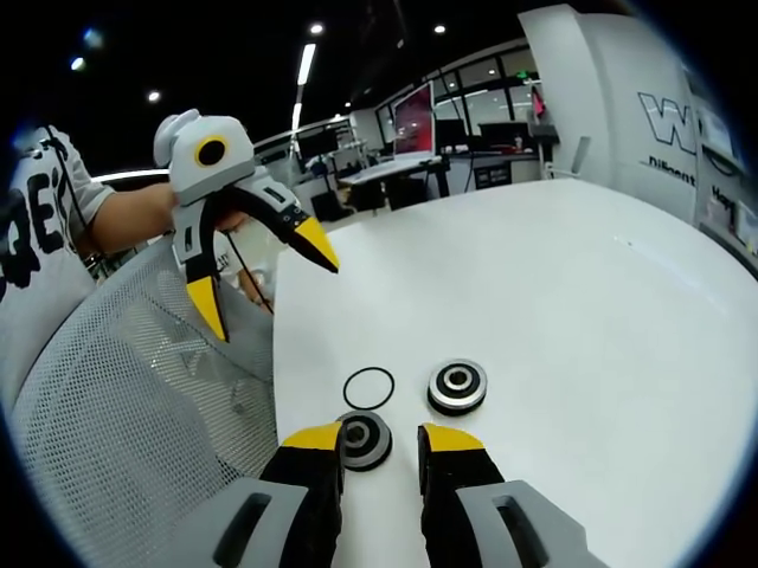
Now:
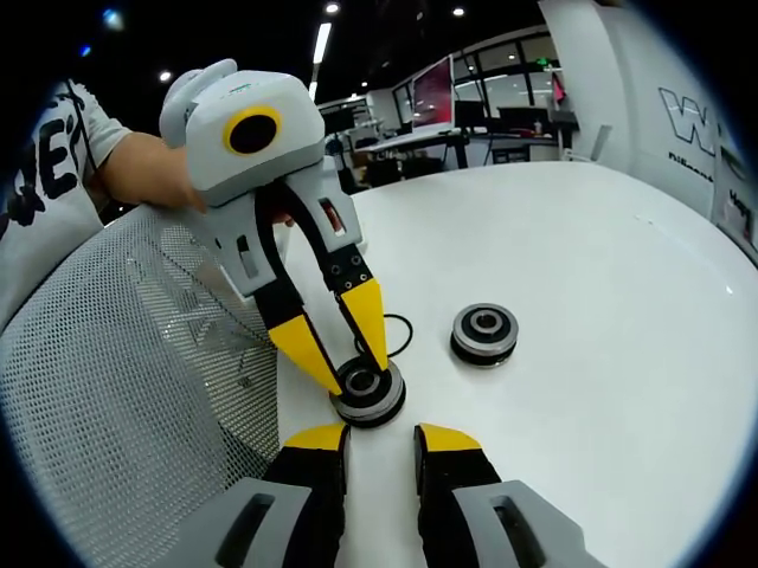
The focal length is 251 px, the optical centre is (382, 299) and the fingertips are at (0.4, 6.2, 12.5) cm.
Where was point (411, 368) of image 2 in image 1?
[394, 418]
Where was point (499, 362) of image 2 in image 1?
[472, 411]
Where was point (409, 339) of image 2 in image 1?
[391, 391]
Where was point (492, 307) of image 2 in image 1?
[463, 362]
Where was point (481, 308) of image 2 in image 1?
[453, 364]
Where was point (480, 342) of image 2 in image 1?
[453, 398]
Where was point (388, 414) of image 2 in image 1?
[376, 459]
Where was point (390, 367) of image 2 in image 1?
[375, 419]
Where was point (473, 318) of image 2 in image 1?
[446, 376]
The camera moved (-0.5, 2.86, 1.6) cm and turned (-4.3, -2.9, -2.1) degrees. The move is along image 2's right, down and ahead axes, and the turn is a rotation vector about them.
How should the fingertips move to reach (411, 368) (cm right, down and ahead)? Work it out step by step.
In image 1: (394, 418)
Lens distortion: too large to triangulate
Depth by eye: about 15.2 cm
Right of the camera = (x - centre x) * depth / focal length = (411 - 382) * 15.2 / 251 = 1.8 cm
Down from the camera = (y - centre y) * depth / focal length = (368 - 299) * 15.2 / 251 = 4.2 cm
From the fingertips = (right, down, depth) - fingertips = (1.8, 4.2, 15.2) - (0.4, 6.2, 12.5) = (1.4, -2.0, 2.7) cm
If I closed now, would that point be between the fingertips? no
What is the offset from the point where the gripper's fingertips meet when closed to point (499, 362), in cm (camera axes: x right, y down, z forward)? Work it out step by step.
In image 1: (472, 411)
Lens distortion: too large to triangulate
Depth by eye: about 13.3 cm
Right of the camera: about 6.9 cm
Down from the camera: about 3.7 cm
From the fingertips = (right, down, depth) - fingertips = (6.9, 3.7, 13.3) - (0.4, 6.2, 12.5) = (6.5, -2.5, 0.8) cm
If I closed now, would that point be between the fingertips? no
